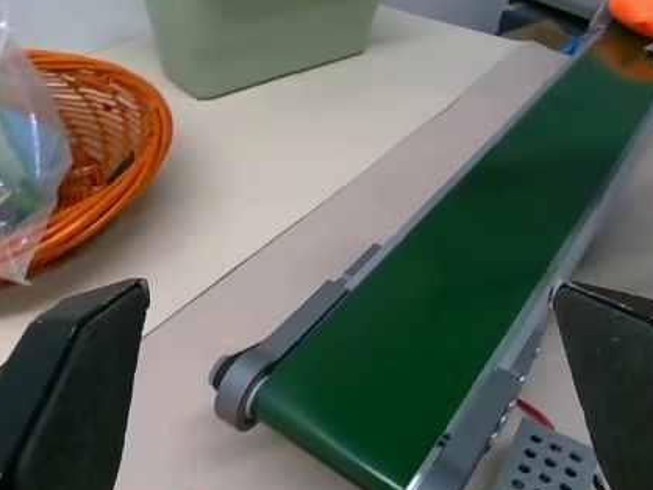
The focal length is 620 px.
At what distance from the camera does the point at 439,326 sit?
0.30 meters

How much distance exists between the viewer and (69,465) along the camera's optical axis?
6.7cm

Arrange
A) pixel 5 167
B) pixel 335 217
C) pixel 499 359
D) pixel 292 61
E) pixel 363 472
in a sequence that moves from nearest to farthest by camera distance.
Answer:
1. pixel 363 472
2. pixel 499 359
3. pixel 5 167
4. pixel 335 217
5. pixel 292 61

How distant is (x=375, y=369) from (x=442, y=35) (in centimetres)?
61.7

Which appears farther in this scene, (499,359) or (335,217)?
(335,217)

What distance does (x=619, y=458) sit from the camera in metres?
0.09

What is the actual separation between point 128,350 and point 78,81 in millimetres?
470

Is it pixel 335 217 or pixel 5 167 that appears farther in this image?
pixel 335 217

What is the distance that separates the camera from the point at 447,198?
15.28 inches

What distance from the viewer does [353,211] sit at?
479 millimetres

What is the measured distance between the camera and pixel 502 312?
313mm

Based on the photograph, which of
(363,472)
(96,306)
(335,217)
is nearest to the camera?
(96,306)

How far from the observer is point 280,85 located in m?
0.65

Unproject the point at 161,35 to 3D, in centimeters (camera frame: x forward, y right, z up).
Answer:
(61.5, -16.6, 21.1)

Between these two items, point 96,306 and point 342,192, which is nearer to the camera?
point 96,306

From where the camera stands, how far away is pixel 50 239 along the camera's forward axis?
348mm

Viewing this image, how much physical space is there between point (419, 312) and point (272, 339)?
7.6cm

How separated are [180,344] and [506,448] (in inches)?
7.52

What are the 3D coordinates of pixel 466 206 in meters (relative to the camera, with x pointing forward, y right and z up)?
(0.383, 0.085, 0.023)

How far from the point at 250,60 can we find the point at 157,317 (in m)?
0.33

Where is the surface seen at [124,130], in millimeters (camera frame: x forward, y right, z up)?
(481, -160, 91)

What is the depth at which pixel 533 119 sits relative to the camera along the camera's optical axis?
1.559ft

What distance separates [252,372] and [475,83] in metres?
0.51
